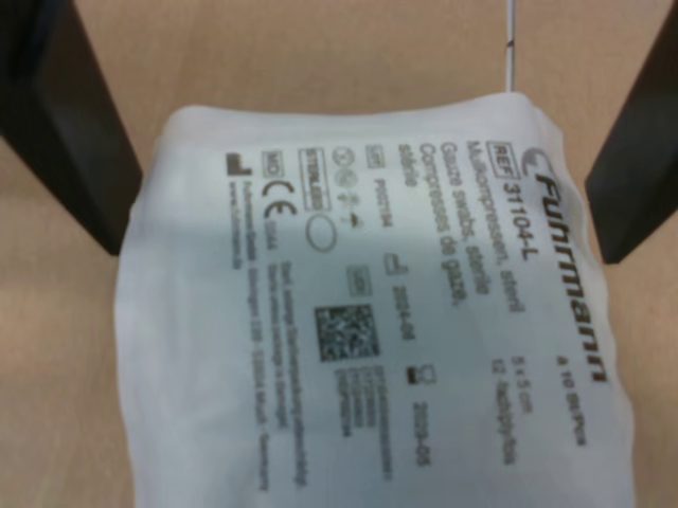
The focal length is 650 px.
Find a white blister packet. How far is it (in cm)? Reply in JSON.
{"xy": [361, 304], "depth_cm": 9.2}
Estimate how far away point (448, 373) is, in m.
0.09
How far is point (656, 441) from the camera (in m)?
0.12
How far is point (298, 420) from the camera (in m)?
0.09
